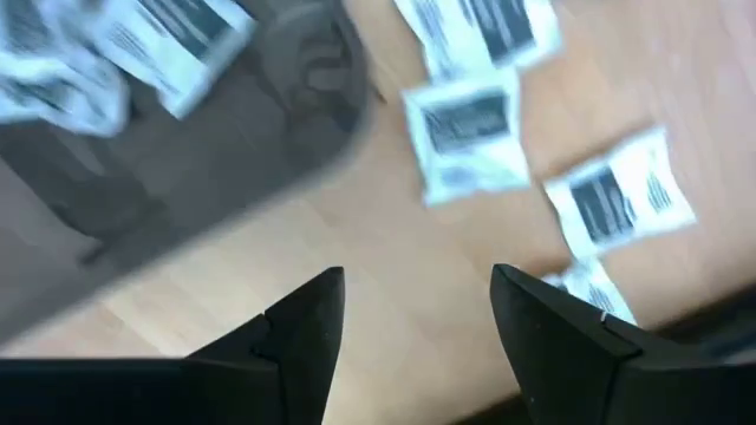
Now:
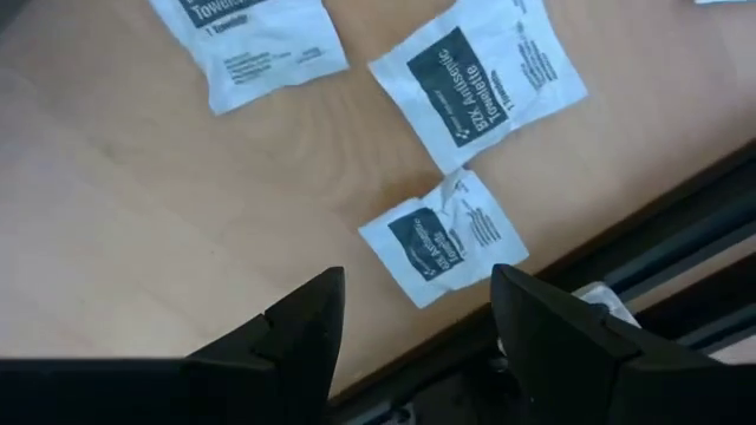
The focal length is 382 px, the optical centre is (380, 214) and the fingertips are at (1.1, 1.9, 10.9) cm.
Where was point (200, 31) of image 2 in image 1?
[435, 154]
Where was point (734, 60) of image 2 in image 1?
out of view
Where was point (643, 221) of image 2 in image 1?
[722, 310]
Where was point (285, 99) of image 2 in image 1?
[481, 201]
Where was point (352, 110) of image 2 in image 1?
[523, 212]
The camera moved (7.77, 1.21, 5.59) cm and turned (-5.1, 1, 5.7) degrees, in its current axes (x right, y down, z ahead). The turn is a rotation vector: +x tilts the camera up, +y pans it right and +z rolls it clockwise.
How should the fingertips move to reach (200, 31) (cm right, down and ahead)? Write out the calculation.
Match in image 1: (435, 154)
Lens distortion: small
With the camera's turn undone = (435, 154) rotated by (5.1, -1, -5.7) degrees = (421, 114)
Shift in x = 421 - 200 = 221 px
Pixels from centre = 421 - 380 = 41 px
Depth = (focal length · move right - pixels from centre · move ahead) / shift = (382 · 7.77 - 41 · 5.59) / 221 = (2968.14 - 229.19) / 221 = 2738.95 / 221 = 12.4 cm
Right of the camera = (x - centre x) · depth / focal length = (200 - 380) · 12.4 / 382 = -5.8 cm
Down from the camera = (y - centre y) · depth / focal length = (31 - 214) · 12.4 / 382 = -5.9 cm
Offset = (right, down, depth) - fingertips = (-5.8, -5.9, 12.4) - (1.1, 1.9, 10.9) = (-6.9, -7.8, 1.5) cm
Would closing now pinch that exact spot? no
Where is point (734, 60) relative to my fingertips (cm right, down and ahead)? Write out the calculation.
Match in image 1: out of view, so can't triangulate
Depth by eye ≈ 12.9 cm
Right of the camera ≈ 12.1 cm
Down from the camera ≈ -5.3 cm
Offset = (right, down, depth) - fingertips = (12.1, -5.3, 12.9) - (1.1, 1.9, 10.9) = (11.0, -7.2, 2.0) cm
Would closing now pinch that exact spot? no
